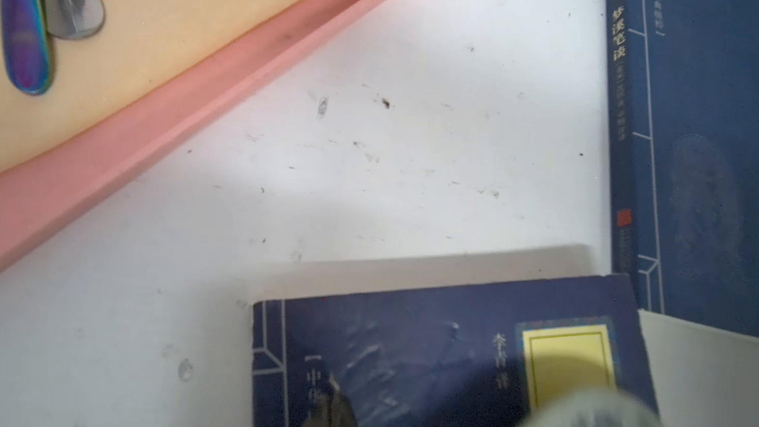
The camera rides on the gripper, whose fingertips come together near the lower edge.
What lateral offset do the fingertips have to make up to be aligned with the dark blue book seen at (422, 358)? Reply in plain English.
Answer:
I'd say 25 mm right.
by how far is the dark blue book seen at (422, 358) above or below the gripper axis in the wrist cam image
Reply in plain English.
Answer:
Nudge it 15 mm up.
